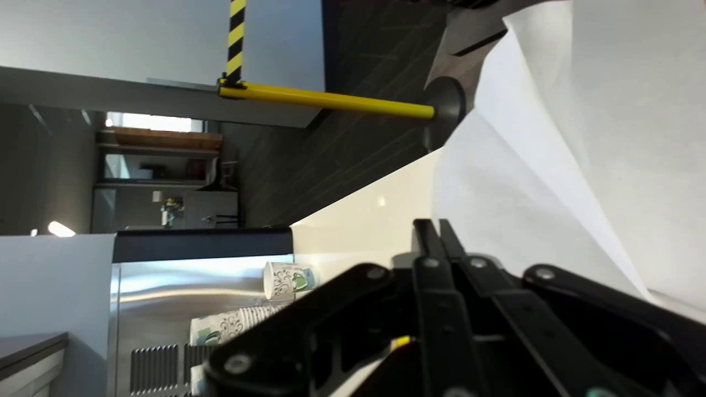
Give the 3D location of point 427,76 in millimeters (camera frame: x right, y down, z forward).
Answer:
(382, -665, 2188)

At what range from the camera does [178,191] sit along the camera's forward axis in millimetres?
7300

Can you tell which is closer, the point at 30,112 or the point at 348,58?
the point at 348,58

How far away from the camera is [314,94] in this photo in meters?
1.70

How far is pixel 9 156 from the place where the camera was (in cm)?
427.6

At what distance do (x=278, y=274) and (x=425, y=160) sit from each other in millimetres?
513

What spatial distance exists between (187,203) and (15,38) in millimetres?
4977

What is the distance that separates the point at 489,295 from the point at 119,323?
43.02 inches

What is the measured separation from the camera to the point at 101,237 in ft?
4.59

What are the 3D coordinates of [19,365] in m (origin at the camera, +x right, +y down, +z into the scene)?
(-0.735, 0.362, 0.885)

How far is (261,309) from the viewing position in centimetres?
102.6

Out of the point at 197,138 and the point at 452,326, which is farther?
the point at 197,138

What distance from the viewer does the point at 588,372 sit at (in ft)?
0.24

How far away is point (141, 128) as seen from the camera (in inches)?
278.81

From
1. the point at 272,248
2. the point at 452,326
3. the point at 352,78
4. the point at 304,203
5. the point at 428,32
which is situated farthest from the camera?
the point at 304,203

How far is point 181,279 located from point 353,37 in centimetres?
252.2

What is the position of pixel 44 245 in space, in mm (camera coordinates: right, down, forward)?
(-1032, 150, 1341)

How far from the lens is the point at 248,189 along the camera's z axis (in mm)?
6873

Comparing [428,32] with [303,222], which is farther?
[428,32]

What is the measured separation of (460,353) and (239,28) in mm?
1607

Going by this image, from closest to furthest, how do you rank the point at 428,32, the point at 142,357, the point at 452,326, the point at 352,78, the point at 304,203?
the point at 452,326 → the point at 142,357 → the point at 428,32 → the point at 352,78 → the point at 304,203

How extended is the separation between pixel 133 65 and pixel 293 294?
2.35 meters

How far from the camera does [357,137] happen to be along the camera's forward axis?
10.013ft
